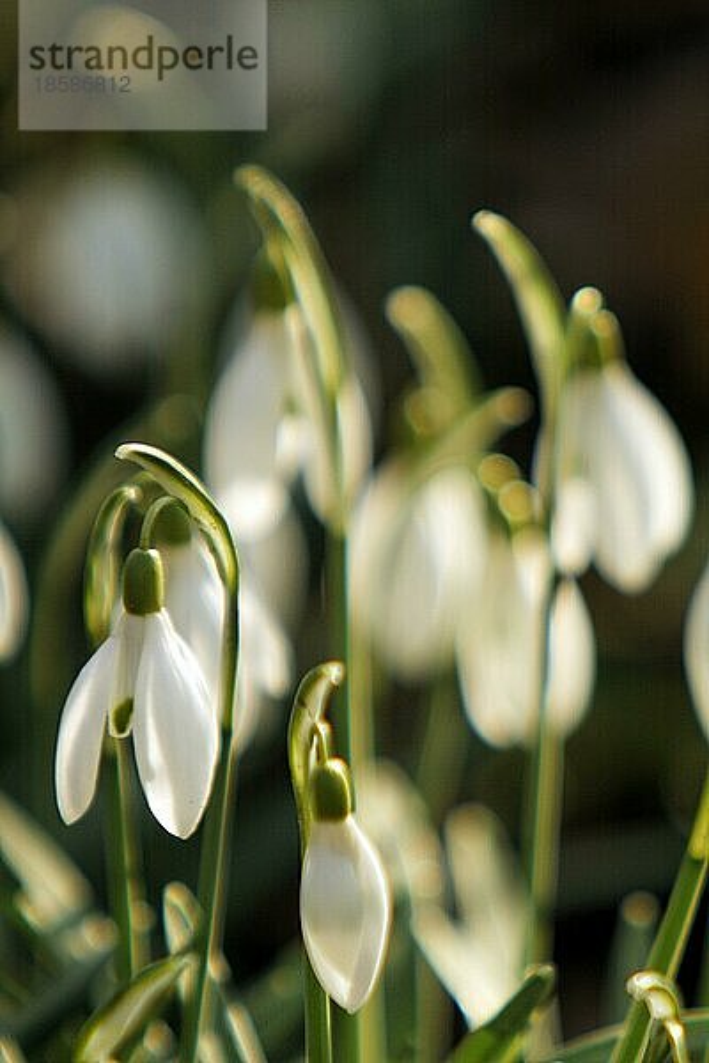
How long is the translucent petal at (x=172, y=729), measured along its longest visible side? I need it in centimeters. No need to be exact. Just the number. 2
What's the end-to-end length of the white blurred flower in background at (x=617, y=473)? I need it in centimeters. No need to be exact. Just the number. 3
Which one is less deep in the scene, the translucent petal at (x=172, y=729) or the white blurred flower in background at (x=617, y=473)? translucent petal
Need to know the nearer one: the green ovary cap at (x=330, y=791) or the curved green stem at (x=543, y=815). green ovary cap
